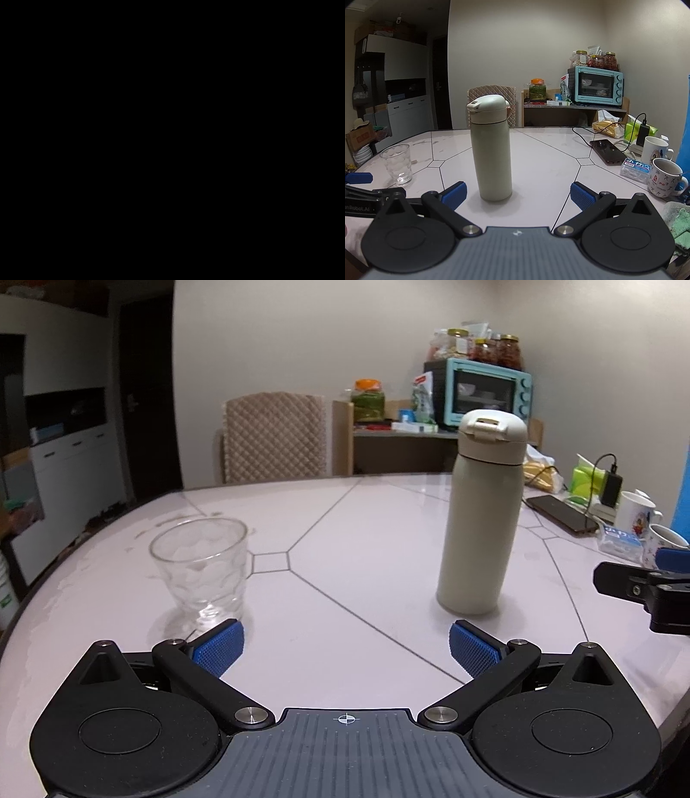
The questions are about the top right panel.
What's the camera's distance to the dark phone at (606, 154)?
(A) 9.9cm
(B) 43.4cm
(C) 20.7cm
(B)
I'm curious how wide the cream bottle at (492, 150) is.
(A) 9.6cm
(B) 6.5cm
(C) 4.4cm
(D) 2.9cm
(B)
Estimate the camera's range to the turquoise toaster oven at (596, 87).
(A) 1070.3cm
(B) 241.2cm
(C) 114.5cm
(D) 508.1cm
(C)
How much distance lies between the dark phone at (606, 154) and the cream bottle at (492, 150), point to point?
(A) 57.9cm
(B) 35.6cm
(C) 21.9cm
(B)
